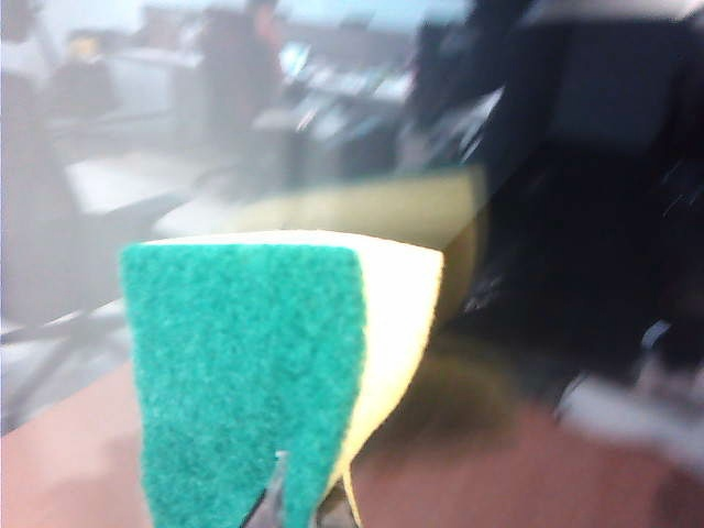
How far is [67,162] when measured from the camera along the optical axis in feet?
1.77

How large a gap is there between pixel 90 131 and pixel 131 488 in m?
0.38

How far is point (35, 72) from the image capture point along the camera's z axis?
0.49m

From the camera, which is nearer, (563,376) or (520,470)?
(520,470)

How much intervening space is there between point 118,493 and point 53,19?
468mm

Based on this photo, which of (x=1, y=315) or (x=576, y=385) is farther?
(x=576, y=385)

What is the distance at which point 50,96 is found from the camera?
1.652ft

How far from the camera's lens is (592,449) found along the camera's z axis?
2.006ft

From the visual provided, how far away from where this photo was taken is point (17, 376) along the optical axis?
1.861 ft

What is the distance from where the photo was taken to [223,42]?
0.61 meters

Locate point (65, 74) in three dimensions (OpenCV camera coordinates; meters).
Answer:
(-0.296, -0.190, 0.507)

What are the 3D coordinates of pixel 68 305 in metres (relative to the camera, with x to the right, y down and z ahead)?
(-0.336, 0.050, 0.584)

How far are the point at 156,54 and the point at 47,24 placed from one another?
0.360 feet

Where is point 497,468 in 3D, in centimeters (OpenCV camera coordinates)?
(15.8, 23.3, 56.9)

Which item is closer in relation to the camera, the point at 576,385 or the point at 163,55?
the point at 163,55

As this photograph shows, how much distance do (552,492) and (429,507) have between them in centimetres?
14.2

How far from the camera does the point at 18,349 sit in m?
0.56

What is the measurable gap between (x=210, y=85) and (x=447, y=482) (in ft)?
1.77

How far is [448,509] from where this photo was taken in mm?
514

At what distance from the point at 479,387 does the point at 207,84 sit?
0.53 m

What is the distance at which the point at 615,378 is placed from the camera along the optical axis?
0.71 metres
